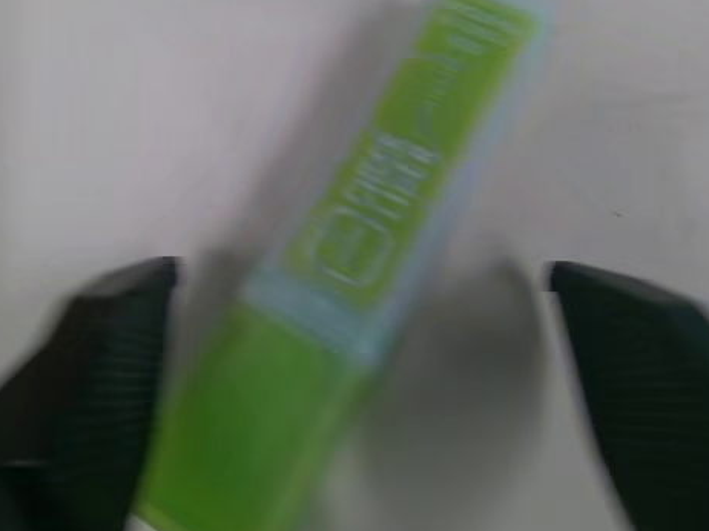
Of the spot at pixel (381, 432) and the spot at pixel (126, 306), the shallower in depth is the spot at pixel (126, 306).
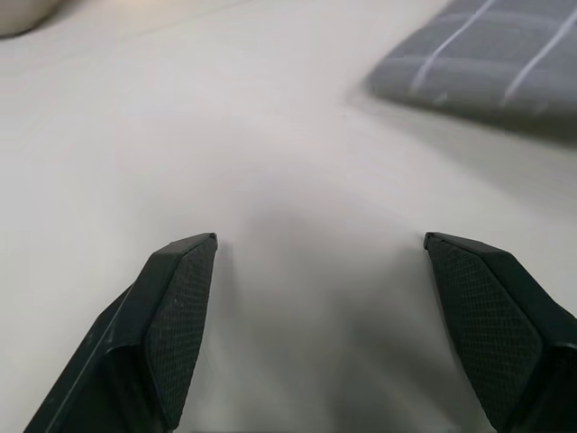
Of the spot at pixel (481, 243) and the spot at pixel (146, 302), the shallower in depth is the spot at pixel (146, 302).
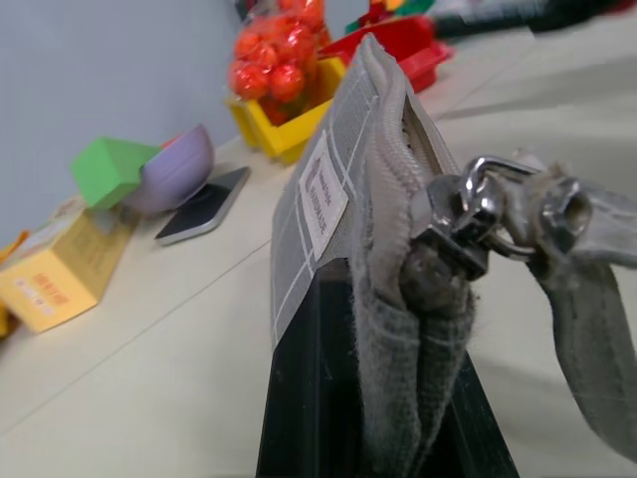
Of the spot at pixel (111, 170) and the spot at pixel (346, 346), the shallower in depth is the spot at pixel (346, 346).
